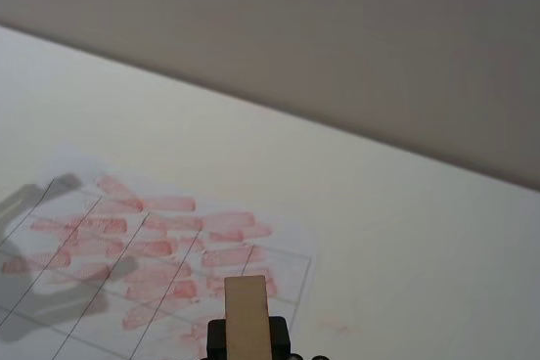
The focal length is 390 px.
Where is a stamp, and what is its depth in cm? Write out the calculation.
Position in the image: (247, 330)
Opposite edges: (225, 336), (270, 334)
Size in the image = √((270 - 225)² + (336 - 334)²) = 45 px
Actual size ≈ 1.8 cm
Depth = focal length · actual size / size in the image = 390 · 1.8 / 45 = 15.6 cm
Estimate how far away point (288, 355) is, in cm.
14.8
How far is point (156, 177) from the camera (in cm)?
31.4
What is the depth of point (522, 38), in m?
0.271
